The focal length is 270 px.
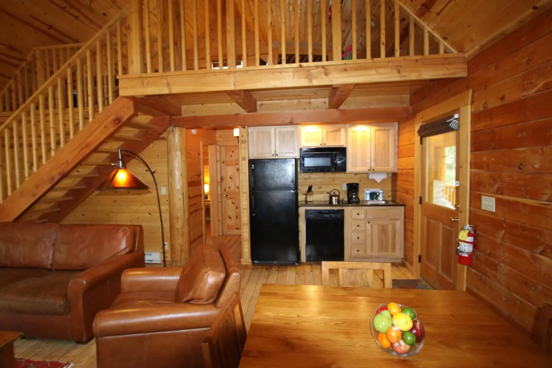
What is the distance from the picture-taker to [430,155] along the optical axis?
3310 millimetres

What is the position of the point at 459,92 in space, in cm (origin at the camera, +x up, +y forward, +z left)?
(88, 267, -176)

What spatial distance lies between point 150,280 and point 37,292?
3.10ft

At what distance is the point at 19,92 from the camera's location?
165 inches

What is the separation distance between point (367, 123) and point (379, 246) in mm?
1819

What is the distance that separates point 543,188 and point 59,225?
13.8 feet

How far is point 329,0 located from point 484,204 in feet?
9.25

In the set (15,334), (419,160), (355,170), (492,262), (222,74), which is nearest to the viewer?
(15,334)

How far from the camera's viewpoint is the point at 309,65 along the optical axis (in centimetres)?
261

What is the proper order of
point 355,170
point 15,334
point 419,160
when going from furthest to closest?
point 355,170 > point 419,160 > point 15,334

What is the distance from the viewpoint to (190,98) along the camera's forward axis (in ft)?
11.4

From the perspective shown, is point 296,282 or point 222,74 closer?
point 222,74

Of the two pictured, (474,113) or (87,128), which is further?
(87,128)

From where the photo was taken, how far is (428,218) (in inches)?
133

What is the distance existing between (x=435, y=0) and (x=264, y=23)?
110 inches

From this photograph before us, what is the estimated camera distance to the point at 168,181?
423 centimetres

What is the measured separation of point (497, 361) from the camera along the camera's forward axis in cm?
107

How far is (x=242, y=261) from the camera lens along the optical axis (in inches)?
165

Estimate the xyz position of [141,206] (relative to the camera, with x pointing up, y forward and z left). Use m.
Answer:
(-0.37, 4.39, 2.22)

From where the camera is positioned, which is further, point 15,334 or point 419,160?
point 419,160

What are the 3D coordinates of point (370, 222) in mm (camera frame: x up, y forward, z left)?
(-563, 4049, -1371)

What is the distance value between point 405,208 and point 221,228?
391cm

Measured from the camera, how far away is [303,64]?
2609 mm
